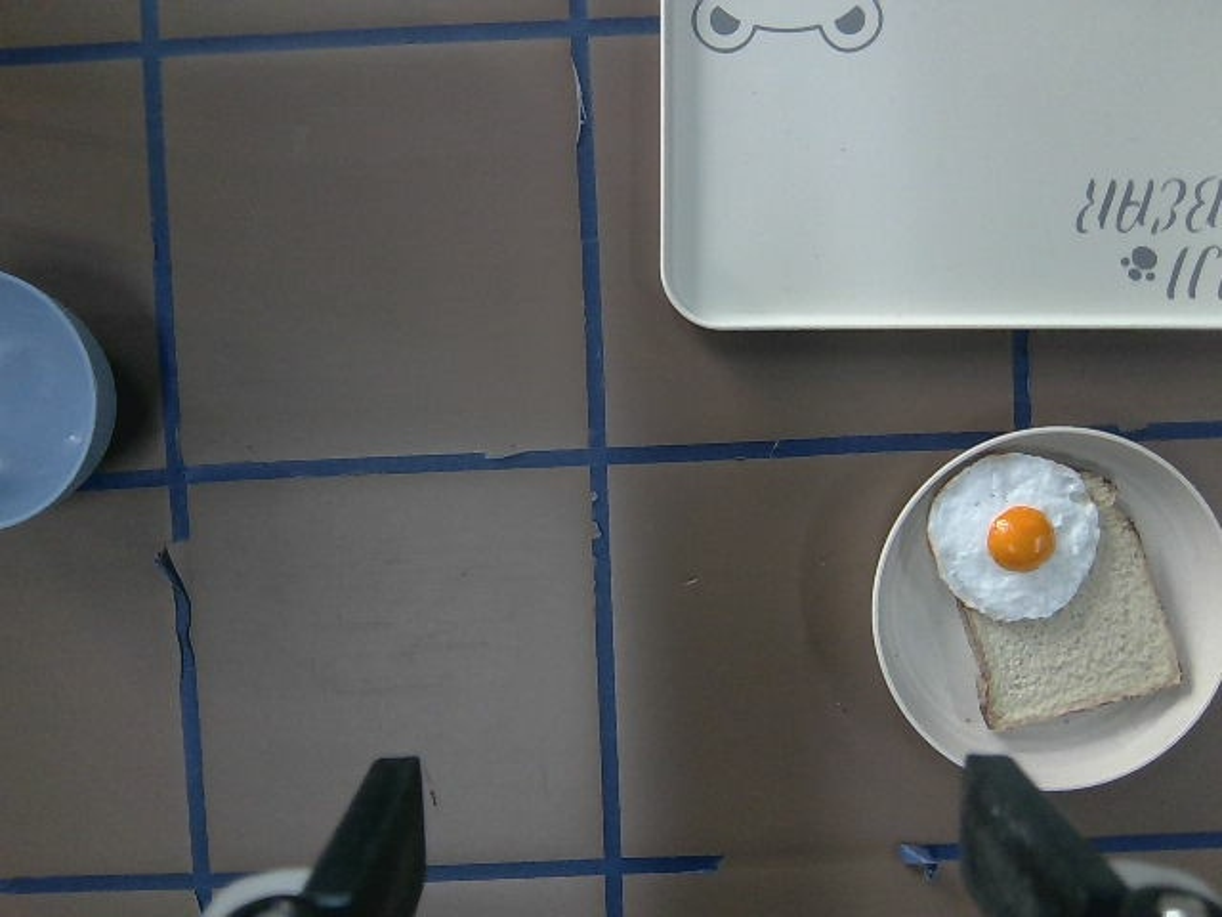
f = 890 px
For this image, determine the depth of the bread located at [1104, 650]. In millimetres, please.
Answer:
484 mm.
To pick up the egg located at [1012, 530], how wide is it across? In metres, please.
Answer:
0.091 m.
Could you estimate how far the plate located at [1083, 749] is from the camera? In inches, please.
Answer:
19.4 in.
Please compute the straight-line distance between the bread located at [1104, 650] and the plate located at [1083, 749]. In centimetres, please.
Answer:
5.8 cm.
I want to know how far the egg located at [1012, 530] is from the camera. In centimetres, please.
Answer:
46.5 cm.
